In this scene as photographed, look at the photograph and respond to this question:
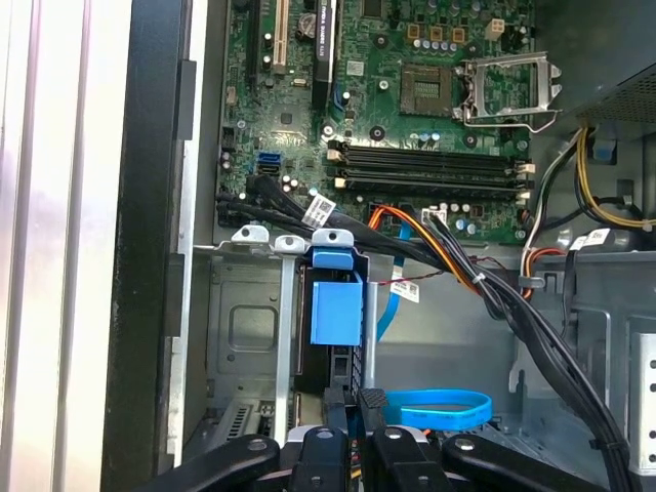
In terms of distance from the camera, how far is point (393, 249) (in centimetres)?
25.8

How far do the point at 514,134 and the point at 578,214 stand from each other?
86 millimetres

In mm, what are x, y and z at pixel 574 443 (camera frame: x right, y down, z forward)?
(163, 126, 264)

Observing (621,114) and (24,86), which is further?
(24,86)

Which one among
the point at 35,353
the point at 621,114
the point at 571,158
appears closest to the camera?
the point at 621,114

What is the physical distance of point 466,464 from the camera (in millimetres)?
104

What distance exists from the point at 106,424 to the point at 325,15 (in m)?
0.245

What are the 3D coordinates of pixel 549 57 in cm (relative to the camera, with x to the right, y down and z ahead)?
(17.5, -15.2, 31.5)

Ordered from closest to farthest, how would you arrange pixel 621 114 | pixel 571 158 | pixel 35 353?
1. pixel 621 114
2. pixel 35 353
3. pixel 571 158

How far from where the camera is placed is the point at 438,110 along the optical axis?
321mm

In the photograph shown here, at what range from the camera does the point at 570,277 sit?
25.7 cm

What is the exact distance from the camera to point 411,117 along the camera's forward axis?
1.052 feet

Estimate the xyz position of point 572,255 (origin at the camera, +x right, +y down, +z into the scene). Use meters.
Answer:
(0.159, 0.002, 0.260)

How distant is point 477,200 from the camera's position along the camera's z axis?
0.319 meters

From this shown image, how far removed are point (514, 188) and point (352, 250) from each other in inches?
7.79

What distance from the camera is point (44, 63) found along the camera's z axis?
32.1 cm

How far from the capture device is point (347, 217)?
0.800 ft

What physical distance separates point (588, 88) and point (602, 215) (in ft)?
0.295

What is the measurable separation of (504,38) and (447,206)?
150 millimetres

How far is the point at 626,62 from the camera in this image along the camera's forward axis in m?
0.241

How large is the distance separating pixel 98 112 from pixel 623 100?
0.385 meters
